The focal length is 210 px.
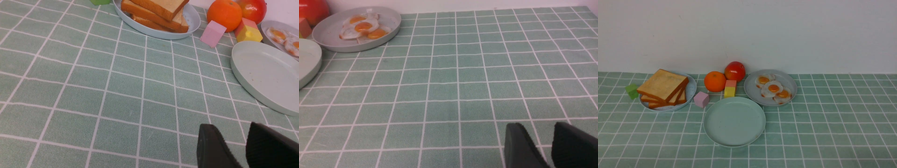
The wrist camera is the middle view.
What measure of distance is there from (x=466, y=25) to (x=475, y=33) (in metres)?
0.043

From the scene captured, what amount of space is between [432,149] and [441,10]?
0.404 metres

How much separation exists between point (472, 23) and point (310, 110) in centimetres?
36.8

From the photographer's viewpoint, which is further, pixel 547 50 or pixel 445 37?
pixel 445 37

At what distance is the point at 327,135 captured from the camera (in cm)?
28.4

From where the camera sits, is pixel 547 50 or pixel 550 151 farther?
pixel 547 50

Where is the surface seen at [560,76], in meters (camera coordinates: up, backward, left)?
(0.019, -0.349, -0.176)

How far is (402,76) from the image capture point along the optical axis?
368 millimetres

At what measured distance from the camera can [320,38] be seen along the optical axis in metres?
0.456

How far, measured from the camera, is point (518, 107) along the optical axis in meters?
0.304

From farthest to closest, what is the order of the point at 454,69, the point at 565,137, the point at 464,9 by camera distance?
the point at 464,9 > the point at 454,69 > the point at 565,137

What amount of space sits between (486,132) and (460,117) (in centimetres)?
4.2

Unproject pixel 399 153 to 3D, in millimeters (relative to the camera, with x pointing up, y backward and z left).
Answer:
(-80, -259, 65)

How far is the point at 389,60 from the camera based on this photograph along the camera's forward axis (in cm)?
40.6

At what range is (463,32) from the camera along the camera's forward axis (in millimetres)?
472

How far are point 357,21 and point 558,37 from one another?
44.1 cm

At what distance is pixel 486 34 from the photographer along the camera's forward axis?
1.521 ft

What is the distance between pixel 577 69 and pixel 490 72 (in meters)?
0.146

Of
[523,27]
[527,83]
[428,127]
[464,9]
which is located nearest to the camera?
[428,127]

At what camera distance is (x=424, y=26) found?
0.503 m

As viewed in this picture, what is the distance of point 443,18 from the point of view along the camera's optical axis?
531 millimetres

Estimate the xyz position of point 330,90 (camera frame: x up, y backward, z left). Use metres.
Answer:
(-0.004, -0.349, 0.201)

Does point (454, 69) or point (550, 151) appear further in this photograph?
point (454, 69)
